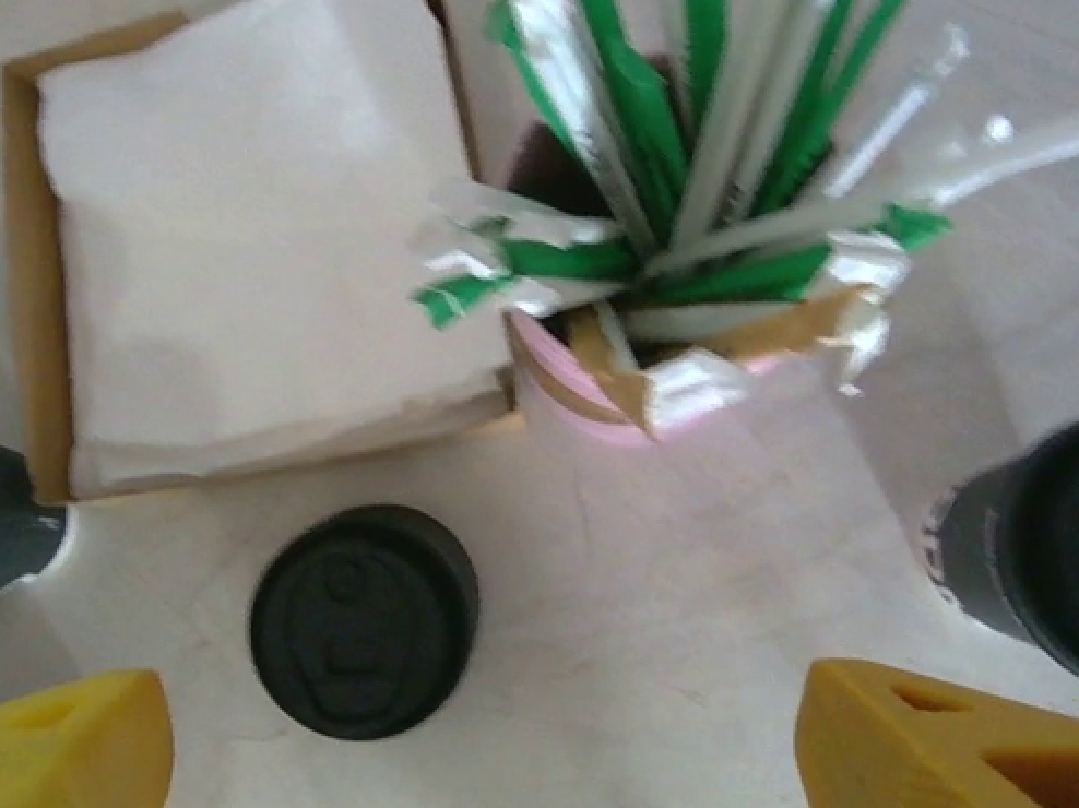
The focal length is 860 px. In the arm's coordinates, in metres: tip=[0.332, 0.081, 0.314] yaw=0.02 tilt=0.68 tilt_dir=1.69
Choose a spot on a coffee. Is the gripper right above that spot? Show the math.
Coffee: at (1073, 544)
Where the gripper would land: (534, 613)
Gap right in the image ~ 0.165 m
Gap up in the image ~ 0.024 m
Image right, in the arm's axes = (cos(yaw), sin(yaw)) = (cos(0.02), sin(0.02)) = (1.000, 0.020)
Image up, in the arm's axes = (-sin(yaw), cos(yaw)) = (-0.020, 1.000)
Move = gap right * image right + gap up * image up = 0.165 * (1.000, 0.020) + 0.024 * (-0.020, 1.000) = (0.165, 0.027) m
Goal = tip + move = (0.332, 0.081) + (0.165, 0.027) = (0.497, 0.108) m
Distance to move = sqrt(0.165**2 + 0.027**2) = 0.167 m
Lined up (within 0.02 m)? 0.167 >= 0.02, so no
